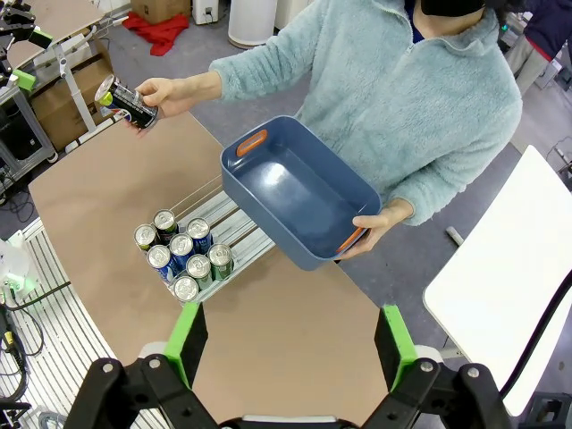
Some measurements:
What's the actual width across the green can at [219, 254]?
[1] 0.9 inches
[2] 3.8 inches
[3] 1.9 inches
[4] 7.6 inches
3

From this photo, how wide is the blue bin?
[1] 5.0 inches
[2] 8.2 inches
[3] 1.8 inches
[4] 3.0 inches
2

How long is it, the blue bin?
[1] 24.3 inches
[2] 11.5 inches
2

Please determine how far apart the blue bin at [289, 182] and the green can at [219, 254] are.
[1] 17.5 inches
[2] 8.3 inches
2

